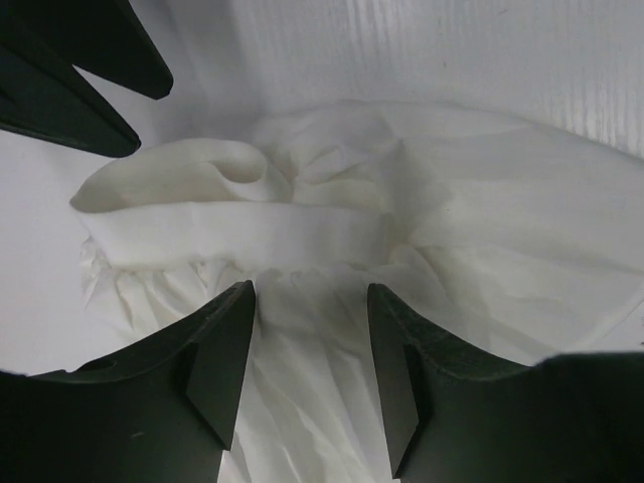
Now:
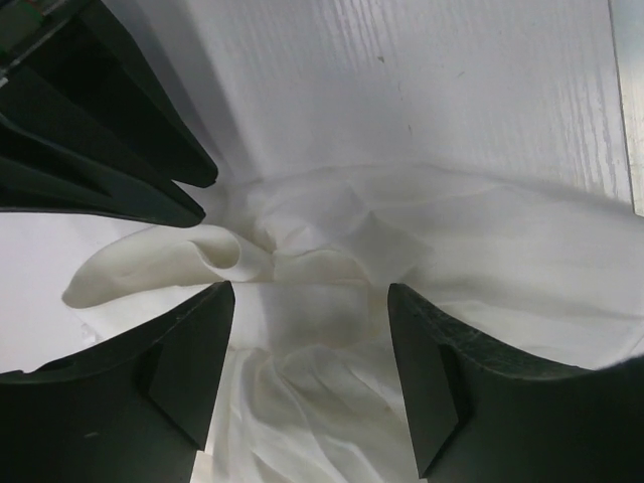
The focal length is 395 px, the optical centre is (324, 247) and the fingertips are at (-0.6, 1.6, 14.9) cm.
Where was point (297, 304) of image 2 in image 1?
[317, 226]
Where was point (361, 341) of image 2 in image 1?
[381, 265]
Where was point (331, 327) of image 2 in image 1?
[351, 248]
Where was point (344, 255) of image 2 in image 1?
[369, 179]
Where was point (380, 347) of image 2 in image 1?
[399, 272]
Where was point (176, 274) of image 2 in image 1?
[192, 191]
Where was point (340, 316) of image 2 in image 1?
[361, 239]
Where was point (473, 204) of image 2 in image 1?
[500, 142]
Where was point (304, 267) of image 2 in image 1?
[327, 187]
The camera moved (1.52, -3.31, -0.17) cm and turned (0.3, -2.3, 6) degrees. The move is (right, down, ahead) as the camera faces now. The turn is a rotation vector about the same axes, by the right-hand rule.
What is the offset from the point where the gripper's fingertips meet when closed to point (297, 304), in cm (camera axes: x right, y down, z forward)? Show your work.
Same point in image 1: (317, 226)
Lens distortion: small
Corrected for the turn = (317, 226) rotated by (-0.3, 2.3, -6) degrees = (331, 228)
Parallax in y = 228 − 304 = -76 px
Pixels from centre = 228 − 247 = -19 px
Depth = (focal length × move down − pixels from centre × move ahead) / parallax = (395 × (-3.31) − (-19) × (-0.17)) / (-76) = (-1307.45 − 3.23) / (-76) = -1310.68 / (-76) = 17.2 cm
Right of the camera = (x − centre x) × depth / focal length = (297 − 324) × 17.2 / 395 = -1.2 cm
Down from the camera = (y − centre y) × depth / focal length = (304 − 247) × 17.2 / 395 = 2.5 cm
From the fingertips = (right, down, depth) − fingertips = (-1.2, 2.5, 17.2) − (-0.6, 1.6, 14.9) = (-0.6, 0.9, 2.3) cm
Would closing now pinch that exact spot? no
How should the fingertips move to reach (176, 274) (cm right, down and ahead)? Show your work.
Same point in image 1: (192, 191)
Lens distortion: small
Corrected for the turn = (192, 191) rotated by (-0.3, 2.3, -6) degrees = (205, 207)
Parallax in y = 207 − 274 = -67 px
Pixels from centre = 207 − 247 = -40 px
Depth = (focal length × move down − pixels from centre × move ahead) / parallax = (395 × (-3.31) − (-40) × (-0.17)) / (-67) = (-1307.45 − 6.8) / (-67) = -1314.25 / (-67) = 19.6 cm
Right of the camera = (x − centre x) × depth / focal length = (176 − 324) × 19.6 / 395 = -7.3 cm
Down from the camera = (y − centre y) × depth / focal length = (274 − 247) × 19.6 / 395 = 1.3 cm
From the fingertips = (right, down, depth) − fingertips = (-7.3, 1.3, 19.6) − (-0.6, 1.6, 14.9) = (-6.7, -0.3, 4.7) cm
Would closing now pinch that exact spot? no
